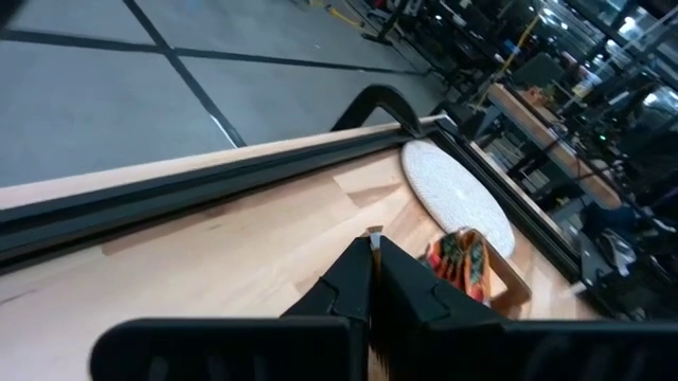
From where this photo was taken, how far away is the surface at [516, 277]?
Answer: Estimated at 27.1 cm.
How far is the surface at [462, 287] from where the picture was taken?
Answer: The depth is 22.3 cm.
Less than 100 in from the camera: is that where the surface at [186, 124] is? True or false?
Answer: True.
